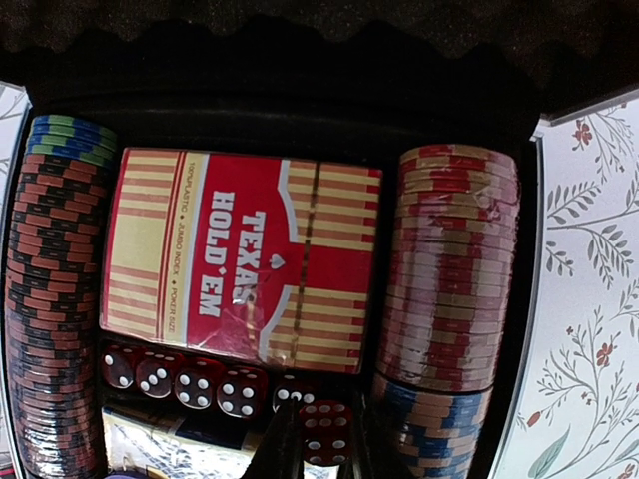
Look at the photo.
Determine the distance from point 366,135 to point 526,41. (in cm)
About 5.4 centimetres.
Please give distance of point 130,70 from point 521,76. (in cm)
I'd say 12.5 centimetres.
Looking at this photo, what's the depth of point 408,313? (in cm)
Roughly 9.0 centimetres from the viewpoint.
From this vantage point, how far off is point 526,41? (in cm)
Roughly 6.9 centimetres.
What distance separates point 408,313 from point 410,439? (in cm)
I'd say 3.7 centimetres.
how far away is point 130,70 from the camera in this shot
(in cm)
The depth is 9.1 centimetres.
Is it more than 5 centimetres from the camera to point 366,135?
Yes.
